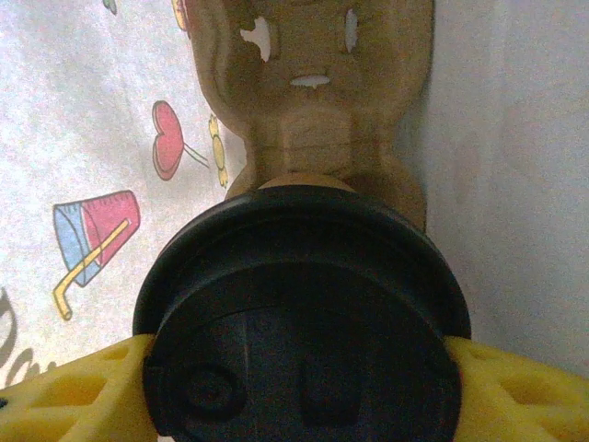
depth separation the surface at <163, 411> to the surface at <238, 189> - 106 millimeters
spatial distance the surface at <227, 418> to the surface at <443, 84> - 144 millimeters
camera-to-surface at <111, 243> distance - 109 millimeters
